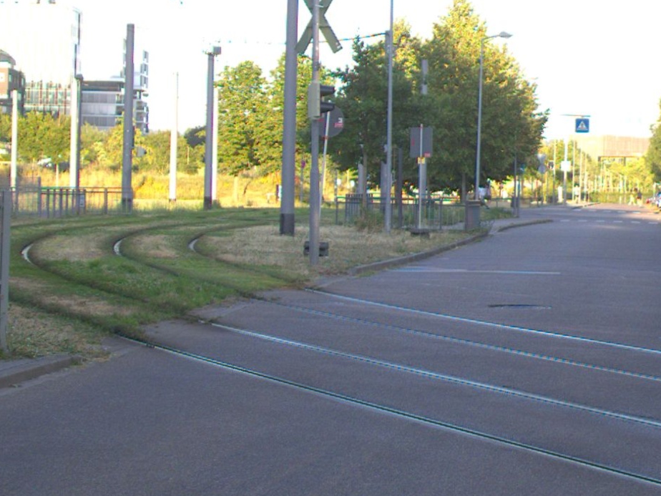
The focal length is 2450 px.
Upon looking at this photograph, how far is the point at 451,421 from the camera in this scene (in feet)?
51.7

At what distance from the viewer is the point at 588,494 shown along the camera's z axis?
12038 mm

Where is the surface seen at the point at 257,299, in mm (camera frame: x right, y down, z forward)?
(-869, 607, 29116)

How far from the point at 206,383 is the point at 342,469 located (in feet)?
17.3

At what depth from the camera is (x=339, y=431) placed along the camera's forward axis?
14776 millimetres

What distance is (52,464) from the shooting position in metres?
13.1

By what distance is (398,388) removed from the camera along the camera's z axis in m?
17.9

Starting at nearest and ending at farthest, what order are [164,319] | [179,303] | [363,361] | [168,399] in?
[168,399] < [363,361] < [164,319] < [179,303]

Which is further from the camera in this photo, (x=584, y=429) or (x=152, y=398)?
(x=152, y=398)

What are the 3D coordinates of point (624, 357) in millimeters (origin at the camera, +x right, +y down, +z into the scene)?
(2597, 957, 21562)

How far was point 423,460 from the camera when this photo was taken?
13.3 m

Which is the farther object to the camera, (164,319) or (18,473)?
(164,319)

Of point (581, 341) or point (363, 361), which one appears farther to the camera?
point (581, 341)

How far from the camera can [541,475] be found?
1287cm

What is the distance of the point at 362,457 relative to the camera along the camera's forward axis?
1350 centimetres

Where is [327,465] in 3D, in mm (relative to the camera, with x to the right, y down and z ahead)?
(-18, 1146, 13048)

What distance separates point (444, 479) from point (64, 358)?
686cm

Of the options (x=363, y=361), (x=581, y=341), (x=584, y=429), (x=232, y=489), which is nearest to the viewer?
(x=232, y=489)

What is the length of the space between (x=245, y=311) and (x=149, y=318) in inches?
99.3

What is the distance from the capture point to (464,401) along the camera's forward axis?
16796 millimetres

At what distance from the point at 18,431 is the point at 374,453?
2253 mm

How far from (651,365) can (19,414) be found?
6.98m

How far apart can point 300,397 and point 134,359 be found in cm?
324
